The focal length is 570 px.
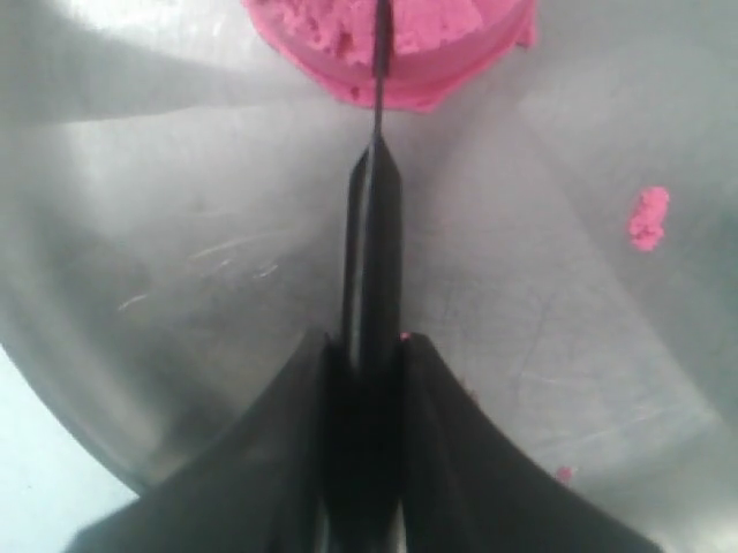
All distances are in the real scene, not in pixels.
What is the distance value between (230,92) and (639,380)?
0.394ft

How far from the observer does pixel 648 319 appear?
13.7 centimetres

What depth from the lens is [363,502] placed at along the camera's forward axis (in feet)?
0.35

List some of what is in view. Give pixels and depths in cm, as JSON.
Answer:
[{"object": "black knife", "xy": [377, 220], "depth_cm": 11.5}]

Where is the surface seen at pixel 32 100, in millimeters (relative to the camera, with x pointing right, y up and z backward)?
(-79, 35, -135)

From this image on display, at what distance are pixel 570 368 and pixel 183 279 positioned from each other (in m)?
0.10

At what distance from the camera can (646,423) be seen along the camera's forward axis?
0.460ft

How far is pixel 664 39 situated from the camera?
0.13 m

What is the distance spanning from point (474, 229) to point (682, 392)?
64 mm

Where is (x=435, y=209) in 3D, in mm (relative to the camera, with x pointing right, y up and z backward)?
(16, 10, -136)

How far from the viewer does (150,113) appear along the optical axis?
0.449 ft

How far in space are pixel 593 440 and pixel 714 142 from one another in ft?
0.25

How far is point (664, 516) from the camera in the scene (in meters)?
0.14

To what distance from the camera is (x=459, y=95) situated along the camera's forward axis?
134 millimetres

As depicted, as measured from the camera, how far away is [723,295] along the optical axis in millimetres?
136
